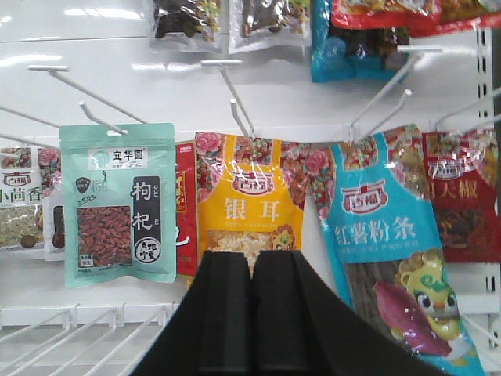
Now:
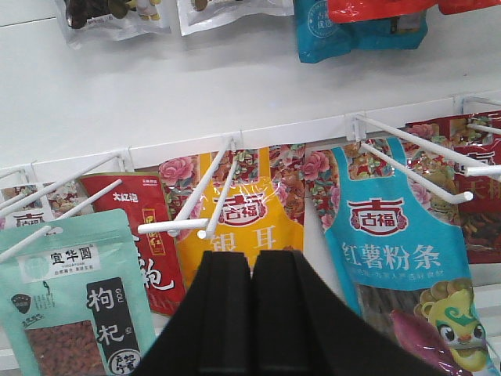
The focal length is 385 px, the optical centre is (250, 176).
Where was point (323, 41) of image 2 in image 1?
[329, 64]
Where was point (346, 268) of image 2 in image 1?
[337, 252]
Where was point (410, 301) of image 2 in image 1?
[391, 272]
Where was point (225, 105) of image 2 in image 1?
[251, 111]
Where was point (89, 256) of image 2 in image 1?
[140, 157]
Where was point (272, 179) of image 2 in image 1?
[280, 166]
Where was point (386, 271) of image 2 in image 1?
[370, 245]
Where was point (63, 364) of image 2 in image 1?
[100, 242]
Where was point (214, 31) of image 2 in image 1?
[251, 56]
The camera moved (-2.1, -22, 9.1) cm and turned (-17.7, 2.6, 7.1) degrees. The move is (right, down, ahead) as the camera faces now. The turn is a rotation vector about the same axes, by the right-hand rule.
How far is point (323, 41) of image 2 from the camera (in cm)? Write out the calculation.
In image 1: (329, 64)
Lens distortion: small
Without the rotation = (329, 64) rotated by (17.7, -2.6, -7.1) degrees = (297, -91)
Disparity in y = -91 - 41 = -132 px
Pixels from centre = -91 - 176 = -267 px
Depth = (focal length * move down - pixels from centre * move ahead) / disparity = (385 * (-22) - (-267) * 9.1) / (-132) = (-8470 - (-2429.7)) / (-132) = -6040.3 / (-132) = 45.8 cm
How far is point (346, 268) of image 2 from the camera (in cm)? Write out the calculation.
In image 1: (337, 252)
Lens distortion: small
Without the rotation = (337, 252) rotated by (17.7, -2.6, -7.1) degrees = (319, 122)
Disparity in y = 122 - 268 = -146 px
Pixels from centre = 122 - 176 = -54 px
Depth = (focal length * move down - pixels from centre * move ahead) / disparity = (385 * (-22) - (-54) * 9.1) / (-146) = (-8470 - (-491.4)) / (-146) = -7978.6 / (-146) = 54.6 cm
